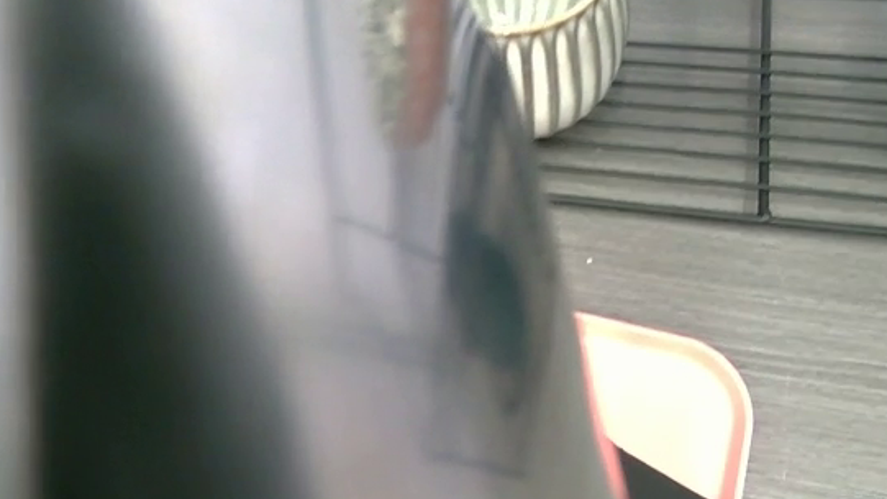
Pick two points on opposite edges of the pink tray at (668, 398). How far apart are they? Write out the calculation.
Real span: about 8.0 cm
Edges: (584, 350), (748, 446)
Span in pixels = sqrt((748 - 584)^2 + (446 - 350)^2) = 190 px
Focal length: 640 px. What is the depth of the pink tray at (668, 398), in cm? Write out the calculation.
Distance = focal length * real span / span in pixels = 640 * 8.0 / 190 = 26.9 cm
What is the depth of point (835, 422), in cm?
27.4
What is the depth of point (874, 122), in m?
0.321
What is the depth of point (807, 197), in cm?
31.1
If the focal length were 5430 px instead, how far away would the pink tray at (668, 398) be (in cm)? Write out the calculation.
Distance = focal length * real span / span in pixels = 5430 * 8.0 / 190 = 228.6 cm
